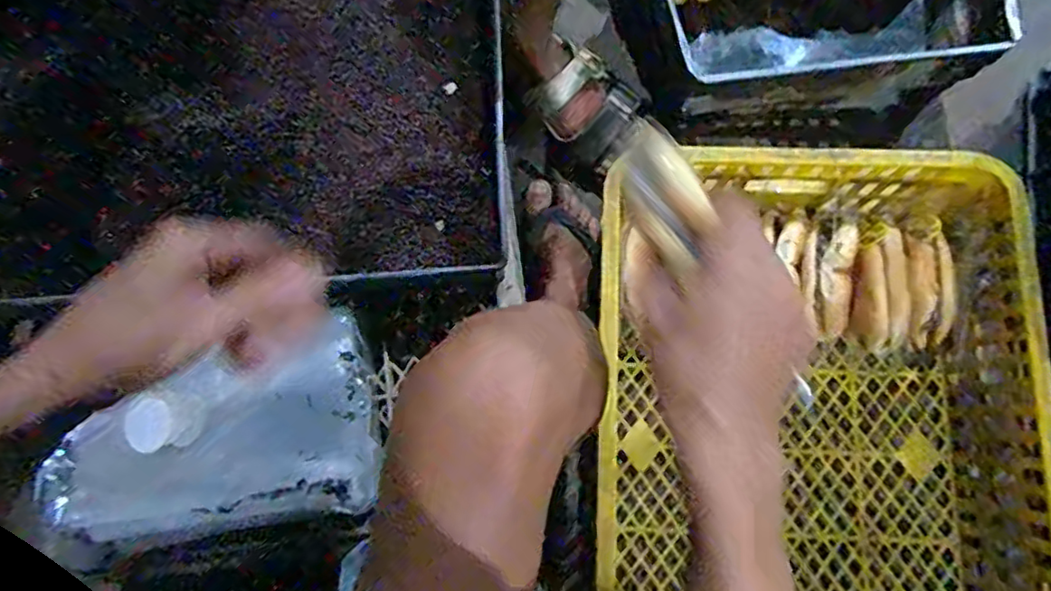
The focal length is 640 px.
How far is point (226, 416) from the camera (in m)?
0.466
